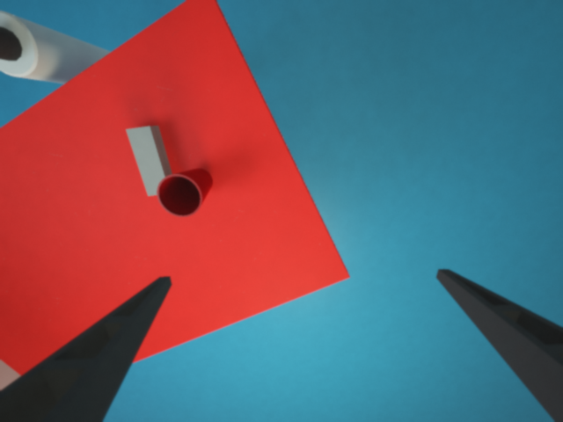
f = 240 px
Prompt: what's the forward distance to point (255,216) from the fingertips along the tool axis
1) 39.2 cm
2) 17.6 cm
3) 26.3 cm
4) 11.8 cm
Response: 1)

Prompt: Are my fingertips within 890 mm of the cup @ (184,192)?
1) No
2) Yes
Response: 2)

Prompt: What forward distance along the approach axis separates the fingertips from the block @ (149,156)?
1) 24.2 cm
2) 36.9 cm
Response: 2)

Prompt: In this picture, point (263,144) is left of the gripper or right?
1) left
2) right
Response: 1)

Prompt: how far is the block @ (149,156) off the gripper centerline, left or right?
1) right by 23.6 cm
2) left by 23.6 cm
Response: 2)

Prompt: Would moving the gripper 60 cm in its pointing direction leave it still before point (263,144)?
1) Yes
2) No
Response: 2)

